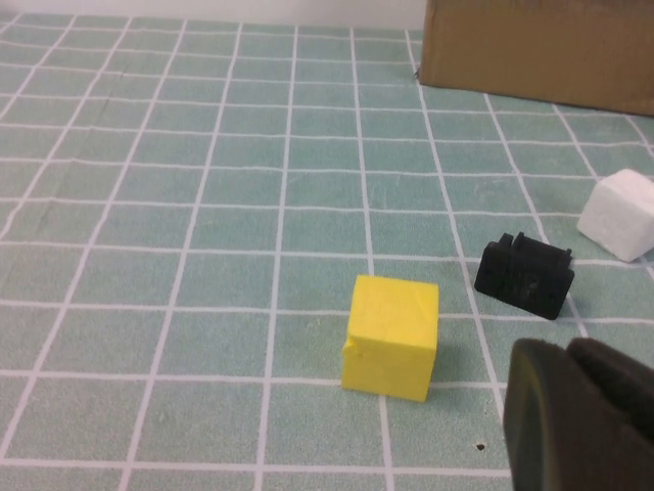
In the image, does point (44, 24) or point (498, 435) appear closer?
point (498, 435)

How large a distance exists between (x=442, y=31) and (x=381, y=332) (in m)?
0.285

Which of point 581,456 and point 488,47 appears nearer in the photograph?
point 581,456

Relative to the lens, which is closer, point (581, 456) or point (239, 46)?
point (581, 456)

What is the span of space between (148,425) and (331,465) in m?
0.074

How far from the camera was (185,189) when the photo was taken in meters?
0.365

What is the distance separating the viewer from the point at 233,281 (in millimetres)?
307

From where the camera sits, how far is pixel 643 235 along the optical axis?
1.028 ft

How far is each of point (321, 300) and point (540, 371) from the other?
0.673ft

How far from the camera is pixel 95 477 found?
0.748 ft

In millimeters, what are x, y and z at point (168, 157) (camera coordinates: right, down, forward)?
(-98, -64, 391)

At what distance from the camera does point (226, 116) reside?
433 mm

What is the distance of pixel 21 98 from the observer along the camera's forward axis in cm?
44.1

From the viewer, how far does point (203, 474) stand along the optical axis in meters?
0.230

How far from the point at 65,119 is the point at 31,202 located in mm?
95

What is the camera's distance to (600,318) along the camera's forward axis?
29.7 centimetres

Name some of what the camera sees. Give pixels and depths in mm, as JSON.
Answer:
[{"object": "yellow block", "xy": [391, 338], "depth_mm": 237}]

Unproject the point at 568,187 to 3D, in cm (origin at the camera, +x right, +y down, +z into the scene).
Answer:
(14.9, -4.4, 37.9)
